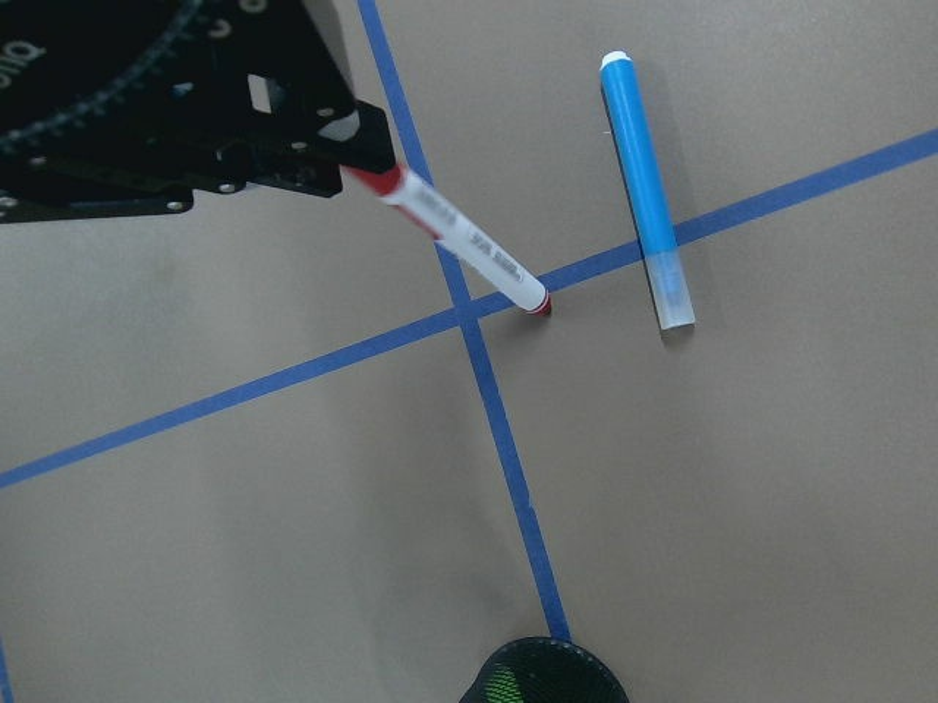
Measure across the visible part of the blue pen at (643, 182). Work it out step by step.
True size ~ 13.1 cm
Opposite edges: (612, 53), (678, 325)
Apparent size = sqrt((678 - 612)**2 + (325 - 53)**2) = 280 px
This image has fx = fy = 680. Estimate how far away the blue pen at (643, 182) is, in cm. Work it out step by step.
Depth = focal length * true size / apparent size = 680 * 13.1 / 280 = 31.8 cm
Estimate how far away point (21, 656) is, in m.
0.46
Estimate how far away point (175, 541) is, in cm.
41.7
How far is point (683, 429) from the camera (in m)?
0.32
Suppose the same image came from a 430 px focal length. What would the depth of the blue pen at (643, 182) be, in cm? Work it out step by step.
Depth = focal length * true size / apparent size = 430 * 13.1 / 280 = 20.1 cm
